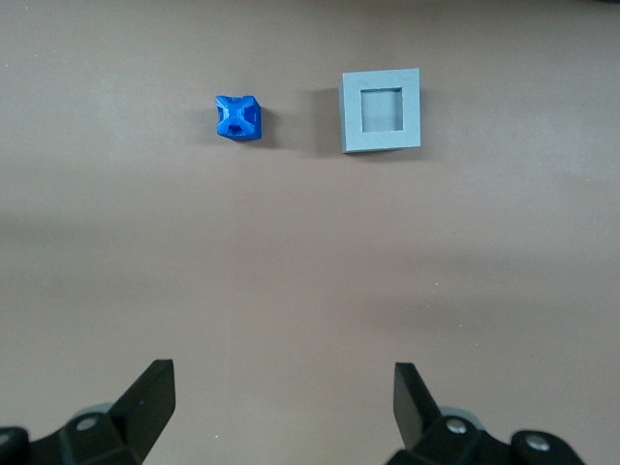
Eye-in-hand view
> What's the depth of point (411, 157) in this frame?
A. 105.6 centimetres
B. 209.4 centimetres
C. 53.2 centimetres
C
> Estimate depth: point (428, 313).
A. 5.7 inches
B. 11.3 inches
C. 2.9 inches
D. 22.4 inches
D
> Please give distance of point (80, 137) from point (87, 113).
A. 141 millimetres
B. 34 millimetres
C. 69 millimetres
B
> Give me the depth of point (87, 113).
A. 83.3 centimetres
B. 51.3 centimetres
B
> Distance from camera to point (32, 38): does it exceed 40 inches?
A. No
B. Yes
A
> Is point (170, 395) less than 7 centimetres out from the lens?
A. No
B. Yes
A
